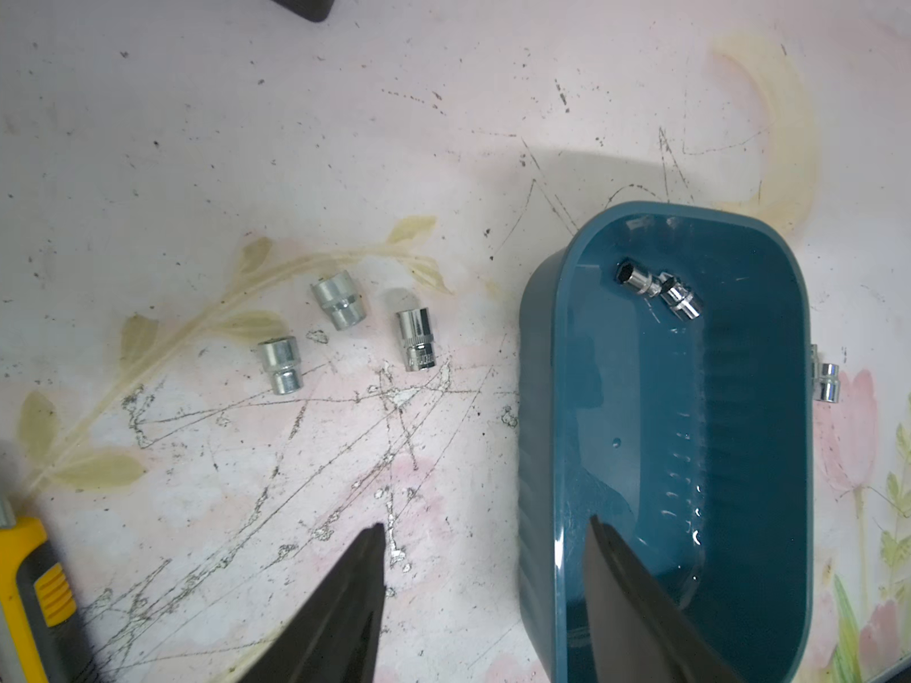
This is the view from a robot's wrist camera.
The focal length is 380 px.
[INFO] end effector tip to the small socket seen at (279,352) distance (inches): 5.0
